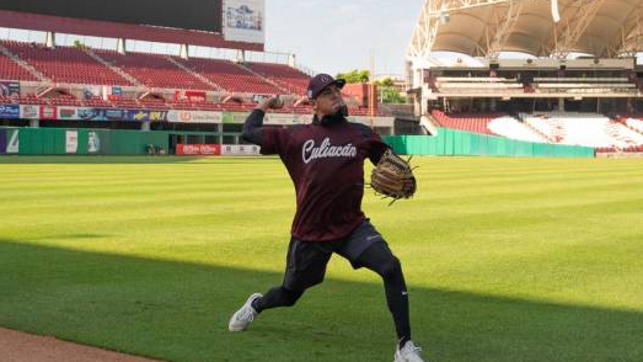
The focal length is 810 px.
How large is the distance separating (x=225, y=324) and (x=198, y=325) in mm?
225

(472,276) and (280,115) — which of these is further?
(280,115)

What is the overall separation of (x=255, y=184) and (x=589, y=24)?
59.4 meters

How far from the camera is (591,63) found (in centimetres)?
7978

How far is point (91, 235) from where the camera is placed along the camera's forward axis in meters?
12.0

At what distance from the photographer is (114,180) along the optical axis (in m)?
24.8

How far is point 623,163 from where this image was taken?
155ft

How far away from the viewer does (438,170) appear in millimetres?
36063

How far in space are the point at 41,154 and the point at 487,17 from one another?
148 ft

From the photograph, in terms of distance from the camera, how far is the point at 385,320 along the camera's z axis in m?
6.93

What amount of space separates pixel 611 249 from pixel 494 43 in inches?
2657

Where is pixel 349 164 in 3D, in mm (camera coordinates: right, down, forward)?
(200, -118, 5773)

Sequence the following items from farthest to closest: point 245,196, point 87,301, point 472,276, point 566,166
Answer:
point 566,166 > point 245,196 > point 472,276 > point 87,301

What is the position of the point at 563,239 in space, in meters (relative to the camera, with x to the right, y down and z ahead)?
(3.57, 0.86, 12.01)

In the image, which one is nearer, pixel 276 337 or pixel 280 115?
pixel 276 337

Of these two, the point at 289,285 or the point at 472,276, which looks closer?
the point at 289,285

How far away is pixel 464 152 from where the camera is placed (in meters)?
70.6

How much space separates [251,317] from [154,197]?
1286cm

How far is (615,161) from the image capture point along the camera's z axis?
49649 millimetres

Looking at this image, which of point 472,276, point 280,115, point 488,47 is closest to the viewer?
point 472,276

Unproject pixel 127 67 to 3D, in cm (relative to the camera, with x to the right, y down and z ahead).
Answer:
(-1596, -934, 6654)

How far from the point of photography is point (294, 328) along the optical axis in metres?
6.65

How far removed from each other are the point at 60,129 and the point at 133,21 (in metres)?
19.8
